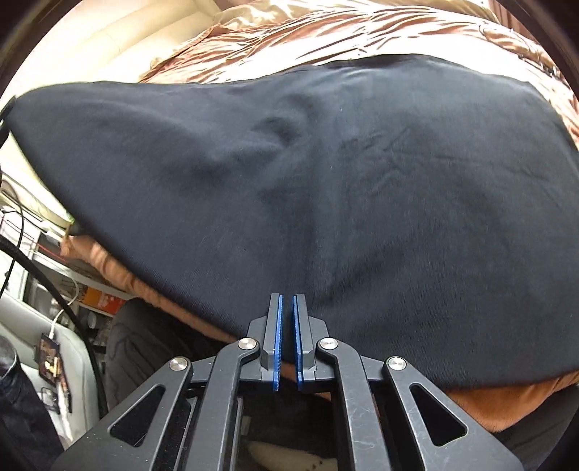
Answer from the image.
What is the Euclidean distance between the dark navy cloth at (325, 182) and the spot at pixel (446, 320)? Answer: 12.5 cm.
How far away does the dark navy cloth at (325, 182) sit from the point where this was shot? Answer: 16.6 cm.
Of the spot at pixel (304, 356) and the spot at pixel (157, 258), which is a longer way from the camera? Answer: The spot at pixel (157, 258).
How far back from the lens is the spot at pixel (313, 278)? Answer: 13.9 cm.
Say whether the spot at pixel (446, 320) sits closer to the lens than the spot at pixel (380, 218) does. Answer yes or no. Answer: Yes.
Between the spot at pixel (304, 356) and the spot at pixel (313, 278), how far is it? Answer: 6.5 cm.
If I drew a straight line from the spot at pixel (380, 218) to the spot at pixel (157, 258), how long would it be? Answer: 14.8 cm.
Quick one: depth of the spot at pixel (347, 338)? Answer: 12.1 cm.
